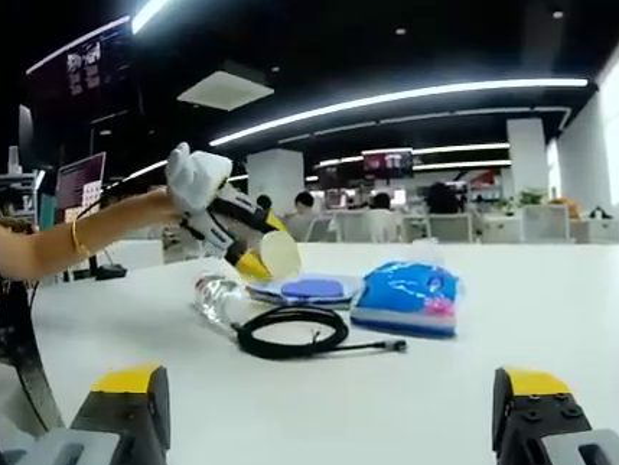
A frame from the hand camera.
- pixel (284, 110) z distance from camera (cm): 506
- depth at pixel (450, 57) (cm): 318
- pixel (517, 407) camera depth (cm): 7
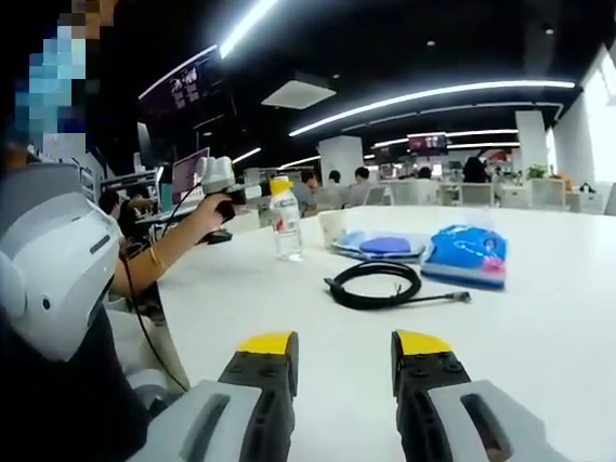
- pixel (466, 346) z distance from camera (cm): 15
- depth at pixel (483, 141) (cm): 398
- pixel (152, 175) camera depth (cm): 428
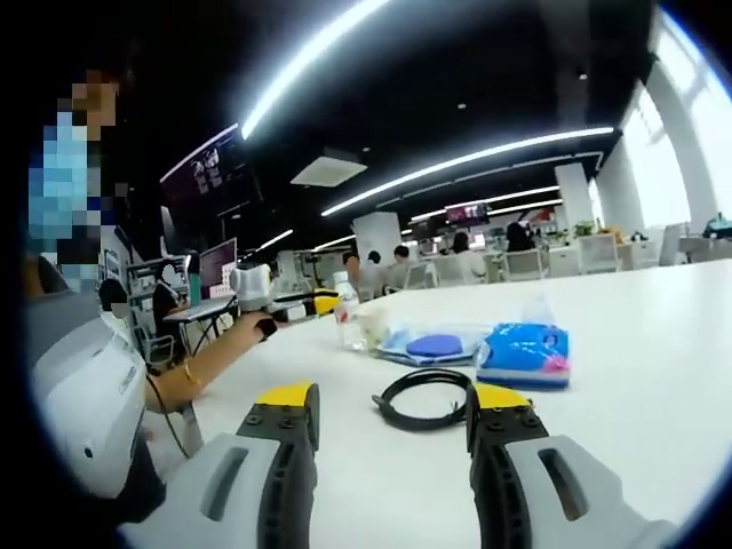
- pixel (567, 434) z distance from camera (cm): 15
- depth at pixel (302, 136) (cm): 287
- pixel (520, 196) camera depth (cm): 484
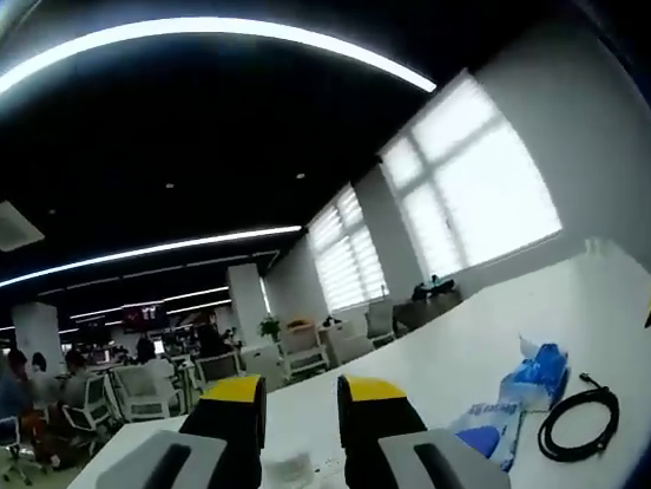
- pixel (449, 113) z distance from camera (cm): 212
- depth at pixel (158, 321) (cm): 277
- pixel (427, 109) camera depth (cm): 236
